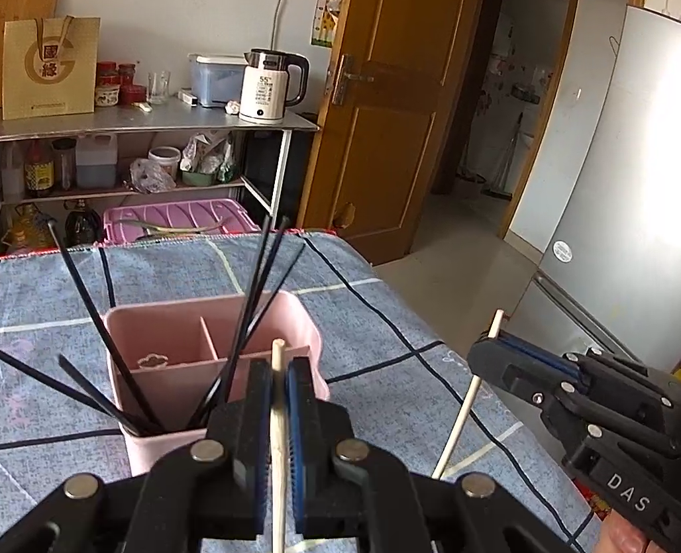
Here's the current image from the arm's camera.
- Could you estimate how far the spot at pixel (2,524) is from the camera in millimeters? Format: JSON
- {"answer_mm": 189}
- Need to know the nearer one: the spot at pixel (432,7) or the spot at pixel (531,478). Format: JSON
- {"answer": "spot at pixel (531,478)"}
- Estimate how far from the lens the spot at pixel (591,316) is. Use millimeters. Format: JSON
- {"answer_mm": 895}
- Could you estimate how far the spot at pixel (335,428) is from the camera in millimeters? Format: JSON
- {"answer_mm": 91}
